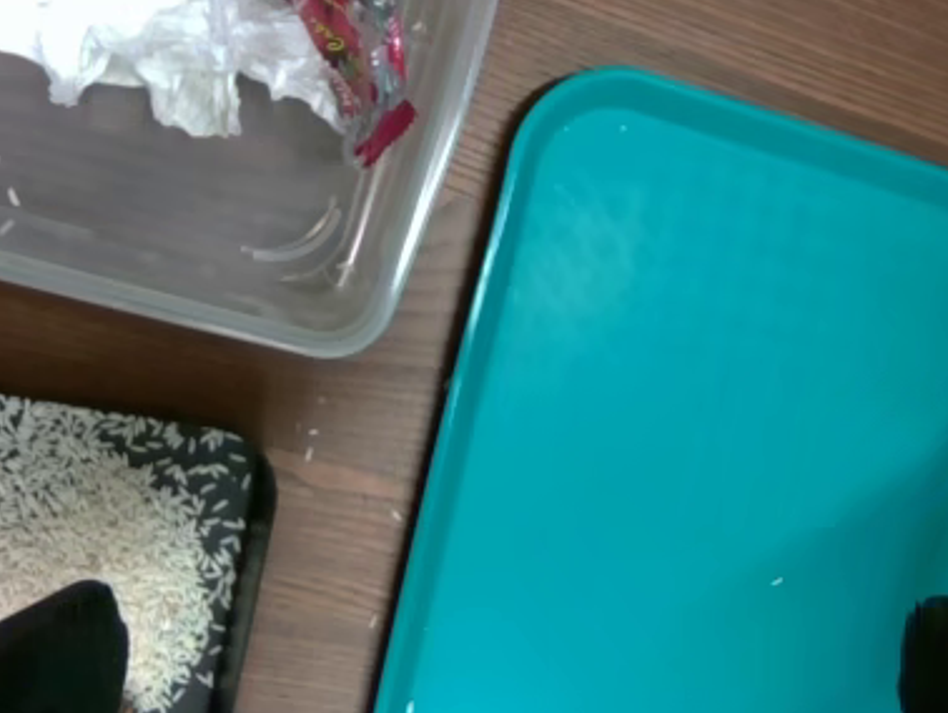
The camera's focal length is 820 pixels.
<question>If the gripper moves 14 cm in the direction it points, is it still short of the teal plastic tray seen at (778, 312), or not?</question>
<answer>yes</answer>
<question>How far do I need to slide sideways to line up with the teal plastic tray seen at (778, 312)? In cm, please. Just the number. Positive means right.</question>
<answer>12.3</answer>
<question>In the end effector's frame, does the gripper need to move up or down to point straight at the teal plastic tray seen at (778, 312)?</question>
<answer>down</answer>
